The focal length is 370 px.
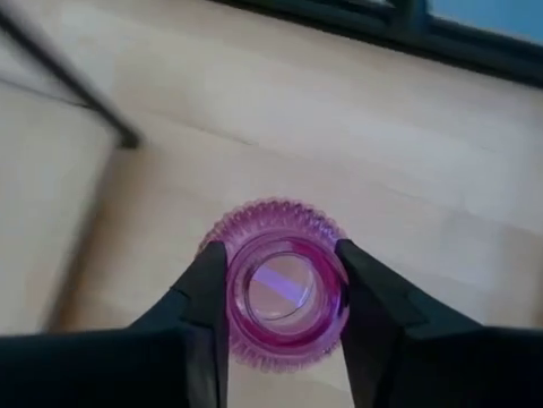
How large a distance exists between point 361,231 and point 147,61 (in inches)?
8.11

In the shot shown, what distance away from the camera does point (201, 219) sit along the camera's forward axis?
10.42 inches

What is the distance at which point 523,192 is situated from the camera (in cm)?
27.4

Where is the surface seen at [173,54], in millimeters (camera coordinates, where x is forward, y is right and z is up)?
(278, -76, 115)

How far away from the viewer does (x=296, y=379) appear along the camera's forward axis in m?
0.254

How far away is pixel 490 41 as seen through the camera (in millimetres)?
272

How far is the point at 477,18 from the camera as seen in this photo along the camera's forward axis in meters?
0.287

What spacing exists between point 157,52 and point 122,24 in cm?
3.8

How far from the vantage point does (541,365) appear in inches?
1.49

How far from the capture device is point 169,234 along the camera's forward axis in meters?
0.263

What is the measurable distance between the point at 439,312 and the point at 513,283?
0.791 feet

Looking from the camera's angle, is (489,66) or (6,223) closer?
(6,223)

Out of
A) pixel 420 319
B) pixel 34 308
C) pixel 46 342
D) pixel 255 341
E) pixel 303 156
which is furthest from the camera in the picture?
pixel 303 156

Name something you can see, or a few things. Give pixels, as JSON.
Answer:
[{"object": "pink vase", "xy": [277, 297]}]

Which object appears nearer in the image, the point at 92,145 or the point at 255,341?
the point at 255,341

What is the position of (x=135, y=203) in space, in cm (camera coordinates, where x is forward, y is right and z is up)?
(26.4, -10.1, 0.0)

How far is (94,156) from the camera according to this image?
0.223 metres

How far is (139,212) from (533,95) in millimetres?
299
